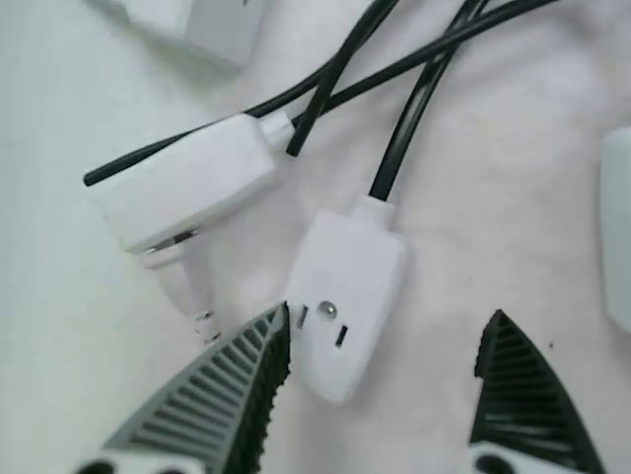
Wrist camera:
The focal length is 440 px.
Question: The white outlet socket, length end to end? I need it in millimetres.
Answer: That's around 54 millimetres.

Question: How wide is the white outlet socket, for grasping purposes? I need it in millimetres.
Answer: Maybe 29 millimetres.

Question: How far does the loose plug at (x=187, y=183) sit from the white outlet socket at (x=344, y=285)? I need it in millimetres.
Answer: About 50 millimetres.

